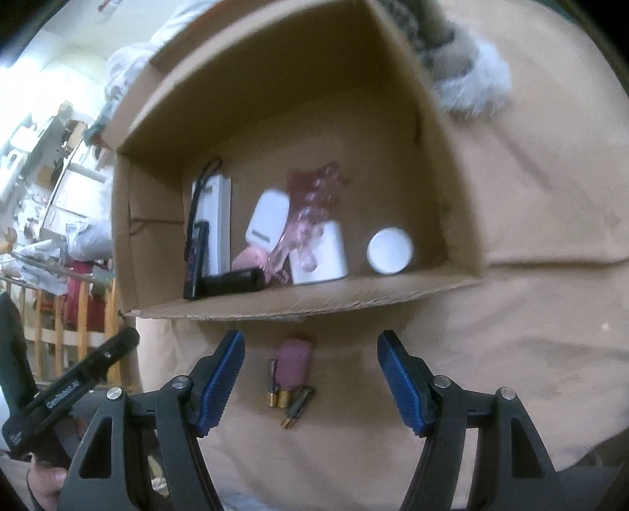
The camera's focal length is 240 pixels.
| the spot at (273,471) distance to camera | 6.8 in |
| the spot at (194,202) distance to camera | 9.2 in |
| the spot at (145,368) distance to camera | 11.6 in |
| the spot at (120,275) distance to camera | 7.3 in |
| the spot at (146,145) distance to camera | 7.5 in |
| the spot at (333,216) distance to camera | 7.6 in |
